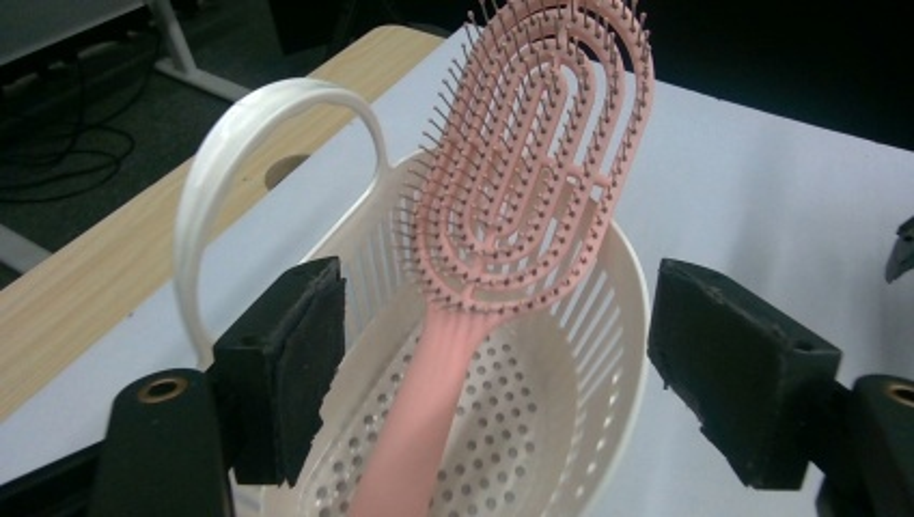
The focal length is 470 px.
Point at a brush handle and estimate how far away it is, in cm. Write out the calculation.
Location: (397, 481)
Edge pixels: (394, 405), (448, 426)
Apparent size = √((448 − 394)² + (426 − 405)²) = 58 px
True size ≈ 2.0 cm
Distance = focal length × true size ÷ apparent size = 470 × 2.0 ÷ 58 = 16.2 cm
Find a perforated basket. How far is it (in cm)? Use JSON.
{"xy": [544, 418], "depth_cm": 22.3}
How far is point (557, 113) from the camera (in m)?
0.158
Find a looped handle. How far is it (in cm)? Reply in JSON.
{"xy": [283, 100], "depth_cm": 11.3}
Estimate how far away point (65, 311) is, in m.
0.271
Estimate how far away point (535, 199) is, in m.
0.163
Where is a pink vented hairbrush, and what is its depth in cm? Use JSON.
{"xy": [509, 203], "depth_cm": 16.4}
